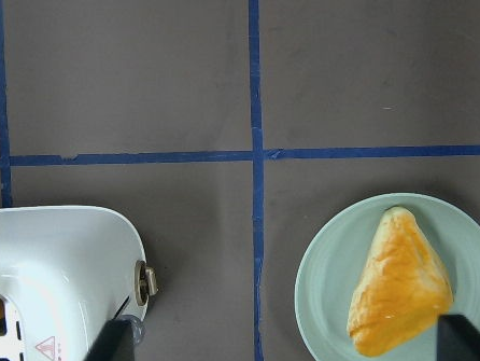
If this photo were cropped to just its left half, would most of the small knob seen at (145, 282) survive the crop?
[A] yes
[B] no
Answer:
[A] yes
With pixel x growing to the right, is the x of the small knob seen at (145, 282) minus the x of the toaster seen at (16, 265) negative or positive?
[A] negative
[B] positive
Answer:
[B] positive
